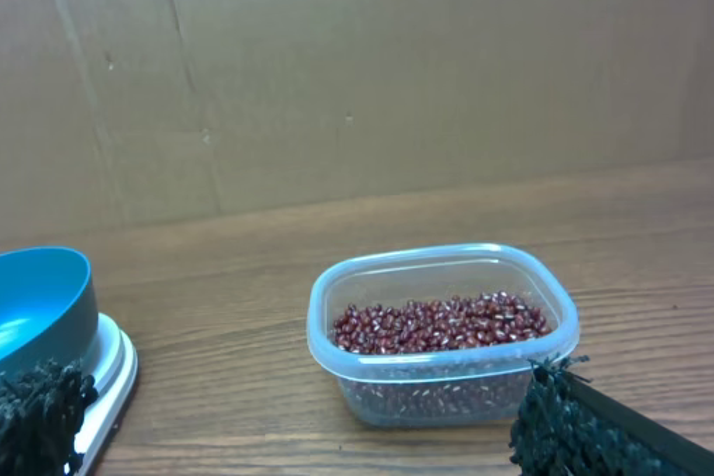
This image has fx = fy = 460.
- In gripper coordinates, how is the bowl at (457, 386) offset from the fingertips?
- 3.4 in right; 4.8 in down; 4.9 in forward
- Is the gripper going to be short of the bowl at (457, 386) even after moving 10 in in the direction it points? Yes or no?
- no
